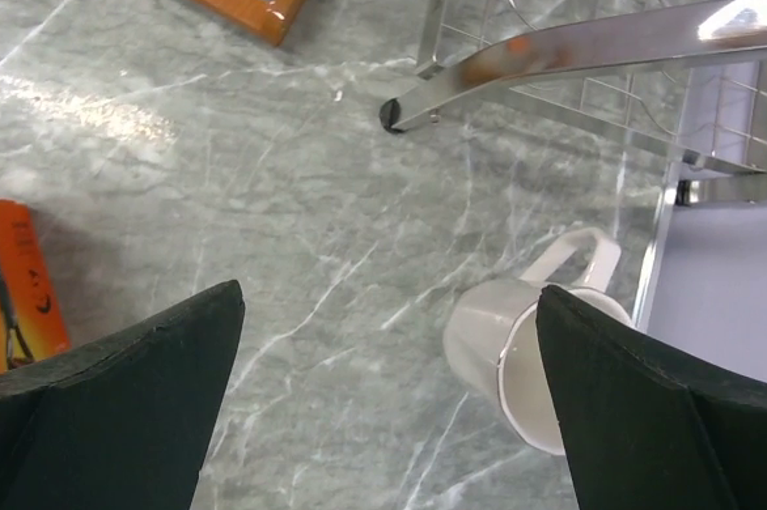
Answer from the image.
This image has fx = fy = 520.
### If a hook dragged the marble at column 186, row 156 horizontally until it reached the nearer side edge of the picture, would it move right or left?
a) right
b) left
b

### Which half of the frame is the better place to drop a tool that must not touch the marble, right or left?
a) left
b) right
b

